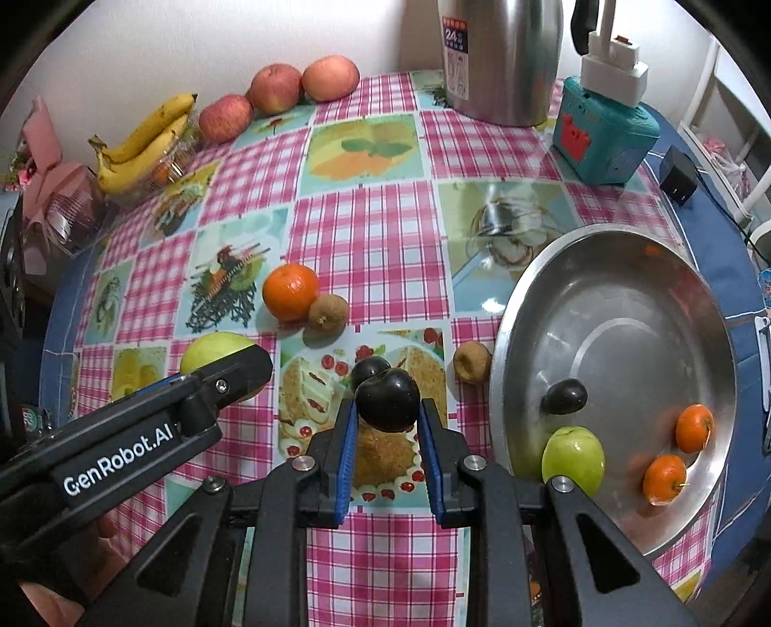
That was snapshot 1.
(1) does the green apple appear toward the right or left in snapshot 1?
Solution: Right
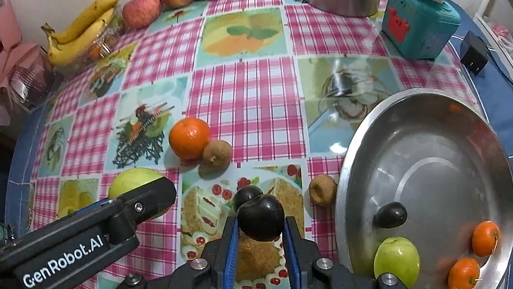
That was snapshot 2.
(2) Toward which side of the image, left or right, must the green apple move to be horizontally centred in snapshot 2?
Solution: Left
